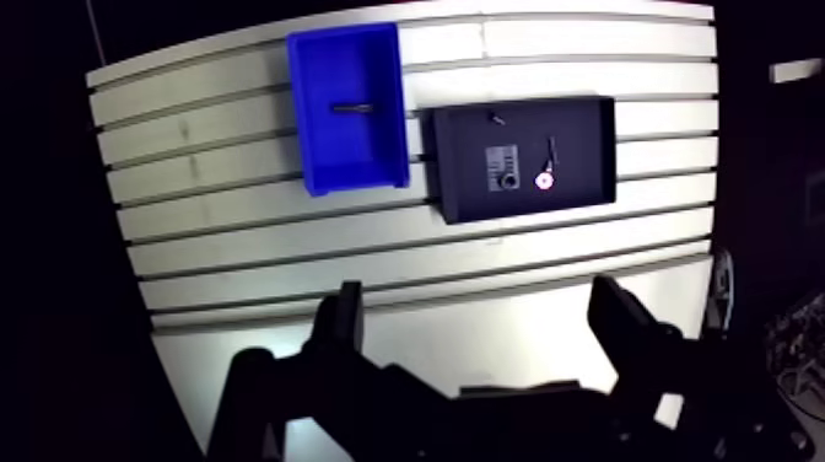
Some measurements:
Q1. Estimate the black tray at 582,128's real width, not how big it looks in the image. Report lengths in centimetres.
A1. It's about 13.1 cm across.

